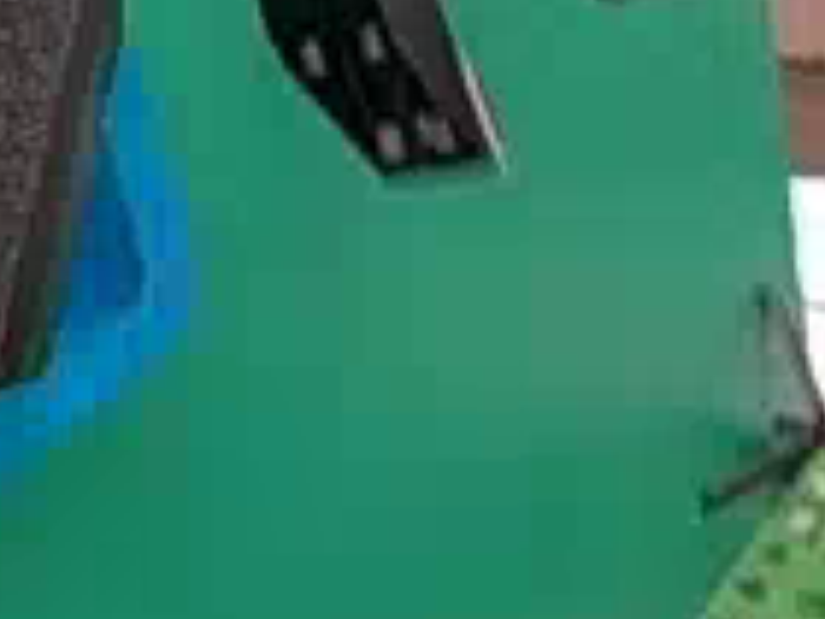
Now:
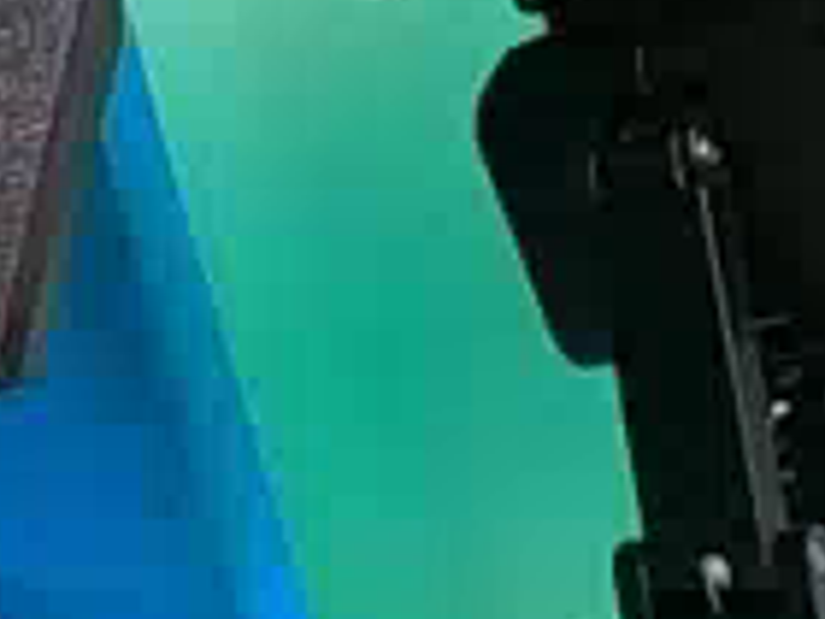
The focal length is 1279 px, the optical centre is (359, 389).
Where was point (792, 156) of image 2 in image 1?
out of view
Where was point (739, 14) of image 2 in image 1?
out of view
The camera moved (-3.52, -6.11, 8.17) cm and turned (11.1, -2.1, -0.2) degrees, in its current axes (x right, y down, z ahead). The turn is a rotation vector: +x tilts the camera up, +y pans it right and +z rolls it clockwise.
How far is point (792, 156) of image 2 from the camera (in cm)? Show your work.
Same point in image 1: out of view, so can't triangulate
Depth ≈ 15.3 cm
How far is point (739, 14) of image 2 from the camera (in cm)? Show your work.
Same point in image 1: out of view, so can't triangulate
Depth ≈ 15.0 cm
